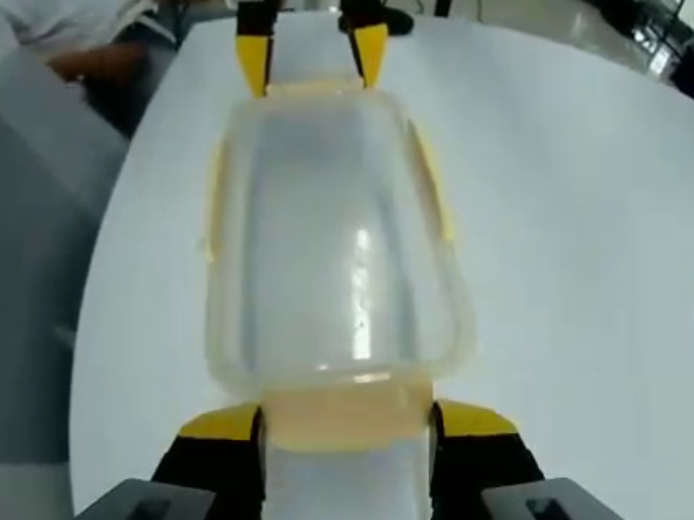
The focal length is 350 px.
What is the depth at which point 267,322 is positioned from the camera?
7.33 inches

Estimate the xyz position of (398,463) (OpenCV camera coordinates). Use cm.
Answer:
(3.1, 12.5, 18.4)

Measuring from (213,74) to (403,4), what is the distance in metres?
1.76

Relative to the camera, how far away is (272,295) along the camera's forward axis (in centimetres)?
19.2

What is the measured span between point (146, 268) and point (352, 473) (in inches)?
8.01

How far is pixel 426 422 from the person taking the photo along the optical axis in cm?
10.9

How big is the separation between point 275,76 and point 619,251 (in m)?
0.40

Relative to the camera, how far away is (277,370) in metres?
0.17

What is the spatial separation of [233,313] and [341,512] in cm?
13.9

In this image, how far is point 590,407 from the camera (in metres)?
0.20

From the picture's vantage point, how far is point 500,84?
351mm

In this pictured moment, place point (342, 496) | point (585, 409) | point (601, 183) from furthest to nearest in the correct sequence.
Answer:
point (601, 183), point (585, 409), point (342, 496)

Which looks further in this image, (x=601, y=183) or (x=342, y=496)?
(x=601, y=183)

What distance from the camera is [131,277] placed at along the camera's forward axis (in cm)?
22.8

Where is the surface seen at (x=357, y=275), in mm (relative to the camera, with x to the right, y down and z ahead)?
(6, 9, 196)

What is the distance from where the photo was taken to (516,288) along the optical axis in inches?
9.32

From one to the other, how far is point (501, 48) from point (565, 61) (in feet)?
0.43

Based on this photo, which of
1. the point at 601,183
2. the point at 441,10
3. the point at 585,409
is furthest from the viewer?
the point at 441,10

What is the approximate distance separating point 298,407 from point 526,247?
0.727 feet

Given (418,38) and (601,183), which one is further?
(418,38)

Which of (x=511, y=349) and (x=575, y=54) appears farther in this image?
(x=575, y=54)

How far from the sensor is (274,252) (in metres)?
0.20

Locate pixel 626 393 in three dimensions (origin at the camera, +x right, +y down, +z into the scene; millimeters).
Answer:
(226, 112, 198)
